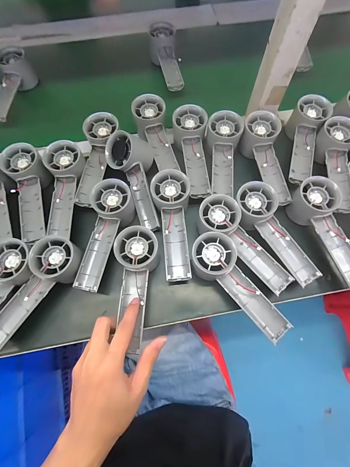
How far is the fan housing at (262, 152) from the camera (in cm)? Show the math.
Edges: (267, 111), (279, 205)
True span ≈ 16.0 cm
Apparent span = √((279 − 267)² + (205 − 111)²) = 95 px
Focal length ≈ 230 px
Distance from the camera = focal length × true span ÷ apparent span = 230 × 16.0 ÷ 95 = 38.7 cm
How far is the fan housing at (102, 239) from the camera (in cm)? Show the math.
Edges: (117, 179), (95, 293)
True span ≈ 16.6 cm
Apparent span = √((117 − 95)² + (293 − 179)²) = 116 px
Distance from the camera = focal length × true span ÷ apparent span = 230 × 16.6 ÷ 116 = 32.9 cm
